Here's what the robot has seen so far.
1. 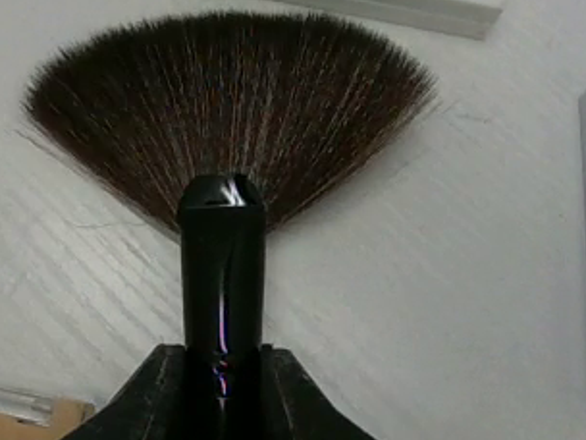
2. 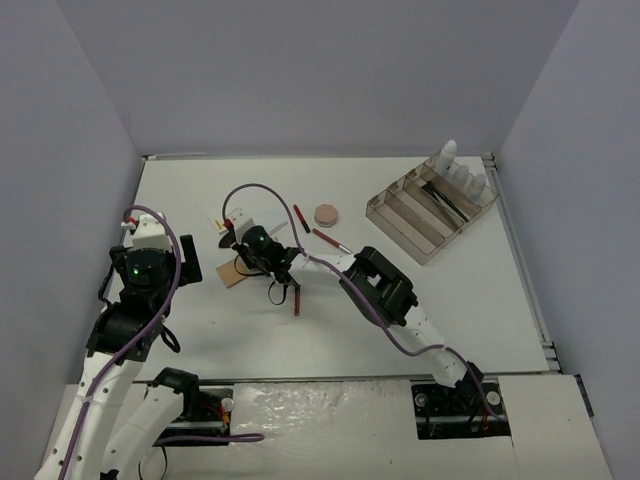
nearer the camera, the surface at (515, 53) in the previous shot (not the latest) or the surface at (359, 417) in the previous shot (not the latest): The surface at (359, 417) in the previous shot (not the latest)
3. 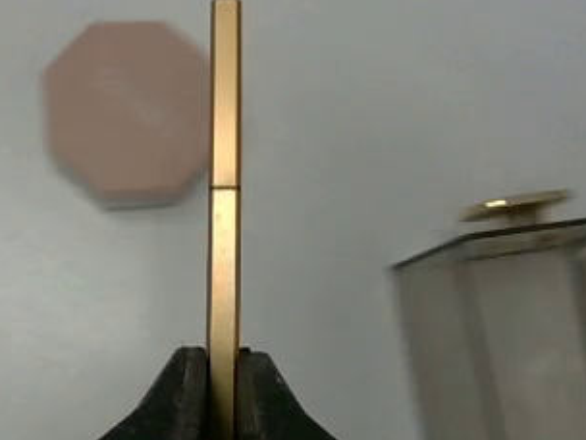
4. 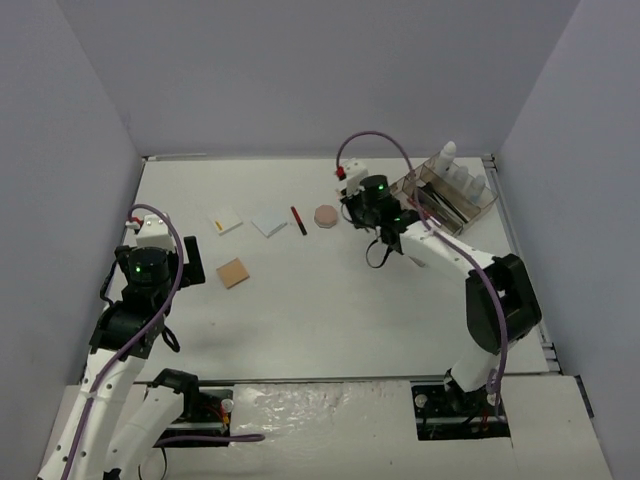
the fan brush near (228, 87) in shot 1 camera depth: 156 mm
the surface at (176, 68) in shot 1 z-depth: 158 mm
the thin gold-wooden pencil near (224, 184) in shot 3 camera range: 141 mm
